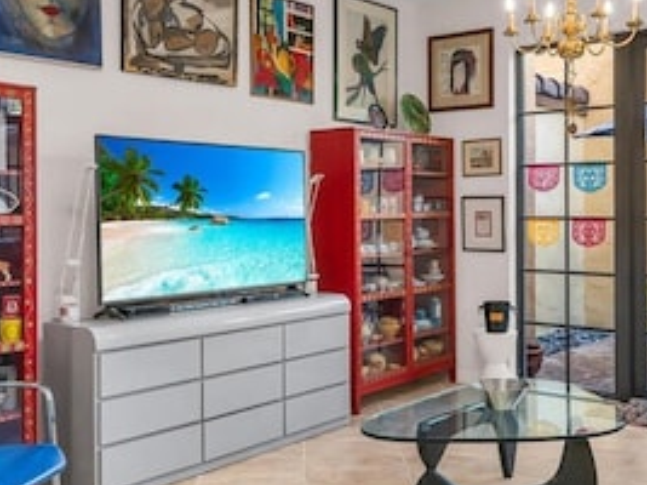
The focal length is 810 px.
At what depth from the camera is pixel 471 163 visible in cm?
562

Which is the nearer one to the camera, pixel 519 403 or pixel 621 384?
pixel 519 403

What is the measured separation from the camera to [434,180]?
18.7 feet

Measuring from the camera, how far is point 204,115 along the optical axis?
14.8 feet

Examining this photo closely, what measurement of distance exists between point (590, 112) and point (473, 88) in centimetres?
85

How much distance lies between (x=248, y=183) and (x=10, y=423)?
1647 millimetres

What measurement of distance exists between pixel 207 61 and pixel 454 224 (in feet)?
7.11

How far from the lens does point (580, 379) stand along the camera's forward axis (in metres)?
5.29

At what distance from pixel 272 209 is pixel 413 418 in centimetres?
168

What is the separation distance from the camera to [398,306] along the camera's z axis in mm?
5425

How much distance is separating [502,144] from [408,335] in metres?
1.45

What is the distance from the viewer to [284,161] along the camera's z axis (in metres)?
4.62

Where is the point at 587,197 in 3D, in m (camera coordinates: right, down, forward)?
(1.73, -0.29, 5.14)

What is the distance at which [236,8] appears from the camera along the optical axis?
15.1 ft

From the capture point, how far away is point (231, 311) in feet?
13.4

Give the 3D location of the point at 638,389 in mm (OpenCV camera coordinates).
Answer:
(1983, 917, 4938)

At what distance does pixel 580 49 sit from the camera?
308cm

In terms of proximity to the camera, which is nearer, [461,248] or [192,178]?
[192,178]

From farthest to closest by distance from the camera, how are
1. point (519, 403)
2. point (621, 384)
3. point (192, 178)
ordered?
1. point (621, 384)
2. point (192, 178)
3. point (519, 403)

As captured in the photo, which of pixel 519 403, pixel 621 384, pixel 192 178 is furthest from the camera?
pixel 621 384

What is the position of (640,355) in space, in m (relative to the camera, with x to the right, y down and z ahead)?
(1.99, 0.70, 4.91)

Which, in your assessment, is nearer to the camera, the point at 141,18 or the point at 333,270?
the point at 141,18

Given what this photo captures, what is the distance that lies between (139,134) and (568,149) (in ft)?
9.02
